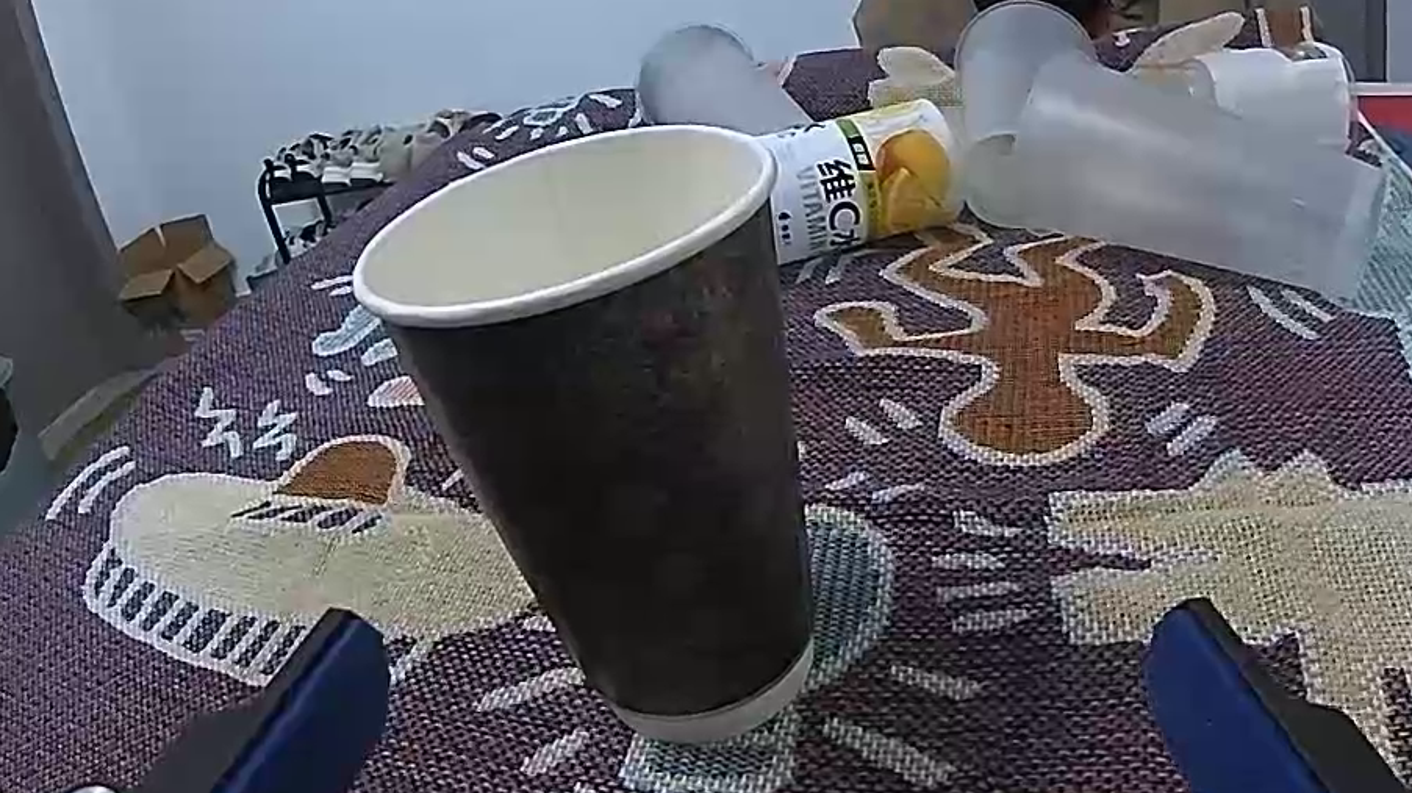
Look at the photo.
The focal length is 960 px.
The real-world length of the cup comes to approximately 13.6 cm.
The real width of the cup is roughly 7.0 cm.
